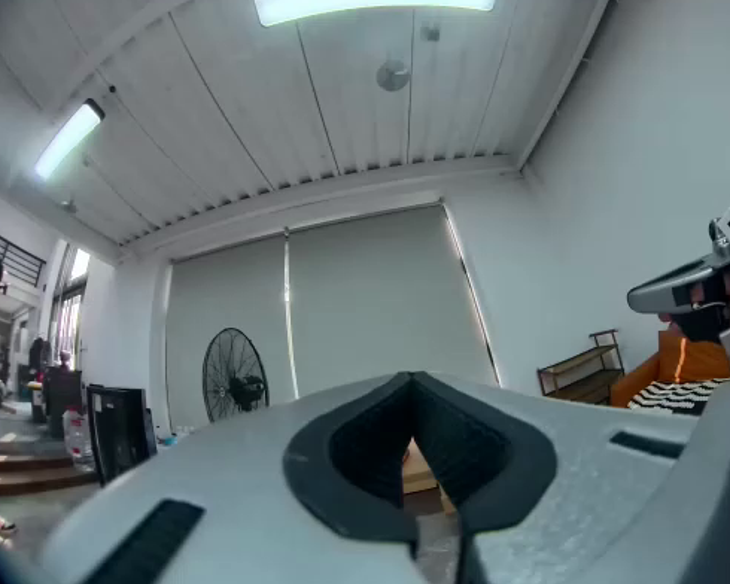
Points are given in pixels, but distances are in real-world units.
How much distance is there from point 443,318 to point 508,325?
0.59 meters

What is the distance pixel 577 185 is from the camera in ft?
4.40

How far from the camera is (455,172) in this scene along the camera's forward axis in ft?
6.61

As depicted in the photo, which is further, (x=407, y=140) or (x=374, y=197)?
(x=374, y=197)

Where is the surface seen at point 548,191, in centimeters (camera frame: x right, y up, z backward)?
(192.4, 103.8, -172.3)

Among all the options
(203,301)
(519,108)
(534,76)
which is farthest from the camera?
(203,301)

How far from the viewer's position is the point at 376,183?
6.894ft

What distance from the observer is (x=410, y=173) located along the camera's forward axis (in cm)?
207.3

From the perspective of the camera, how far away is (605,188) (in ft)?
3.48

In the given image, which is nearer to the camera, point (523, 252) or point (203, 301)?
point (523, 252)

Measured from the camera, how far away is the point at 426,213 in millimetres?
2264

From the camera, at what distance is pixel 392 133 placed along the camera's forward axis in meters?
1.73

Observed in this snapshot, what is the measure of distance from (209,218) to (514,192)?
347.7 centimetres

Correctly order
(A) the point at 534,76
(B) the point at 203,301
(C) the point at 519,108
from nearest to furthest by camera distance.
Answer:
(A) the point at 534,76 < (C) the point at 519,108 < (B) the point at 203,301

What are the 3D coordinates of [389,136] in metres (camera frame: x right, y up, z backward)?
(0.181, 1.424, -1.759)

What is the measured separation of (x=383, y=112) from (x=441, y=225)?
126.0 cm

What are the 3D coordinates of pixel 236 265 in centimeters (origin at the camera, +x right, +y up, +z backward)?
(-145.0, 25.9, -242.2)

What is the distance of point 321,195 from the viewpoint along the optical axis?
7.073 feet

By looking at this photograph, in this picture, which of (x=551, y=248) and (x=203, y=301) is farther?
(x=203, y=301)

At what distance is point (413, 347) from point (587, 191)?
2.15 metres

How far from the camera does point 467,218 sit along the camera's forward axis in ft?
6.49

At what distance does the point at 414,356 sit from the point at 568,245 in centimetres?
190.8

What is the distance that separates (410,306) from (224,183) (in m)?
2.24
